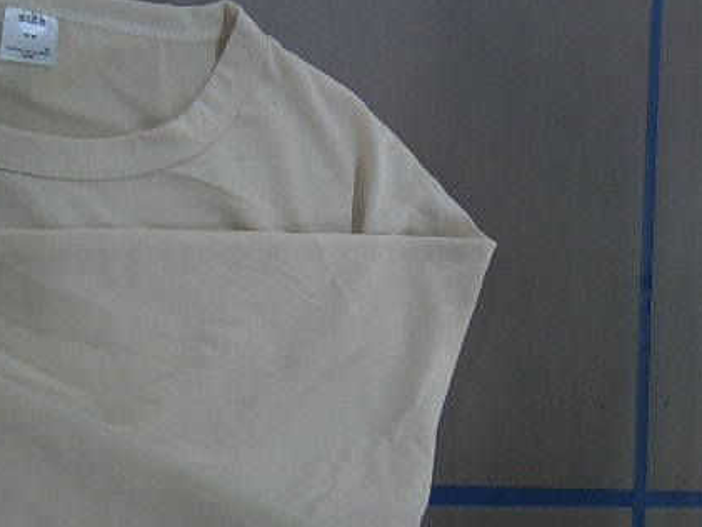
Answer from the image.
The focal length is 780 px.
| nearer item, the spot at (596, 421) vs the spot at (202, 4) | The spot at (202, 4). |
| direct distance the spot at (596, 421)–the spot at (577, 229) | 0.113m. |
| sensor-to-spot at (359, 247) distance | 0.375m. |
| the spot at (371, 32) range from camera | 0.404m. |
